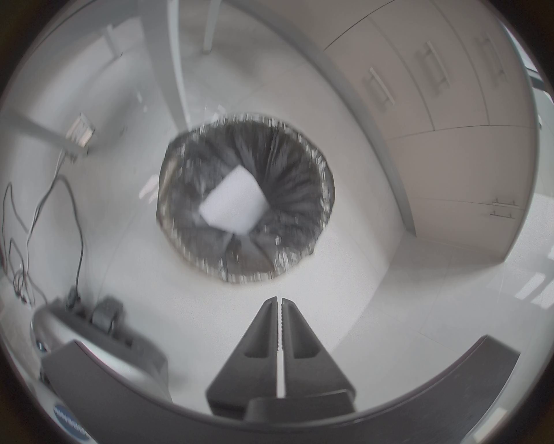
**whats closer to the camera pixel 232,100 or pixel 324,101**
Pixel 232,100

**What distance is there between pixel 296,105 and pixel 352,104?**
253 millimetres

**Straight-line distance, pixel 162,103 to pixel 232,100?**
203 millimetres

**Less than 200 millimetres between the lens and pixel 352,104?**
No

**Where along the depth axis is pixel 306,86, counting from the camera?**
385 millimetres

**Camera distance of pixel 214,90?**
314 millimetres

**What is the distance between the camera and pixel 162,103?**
273 millimetres

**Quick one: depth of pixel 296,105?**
414 millimetres

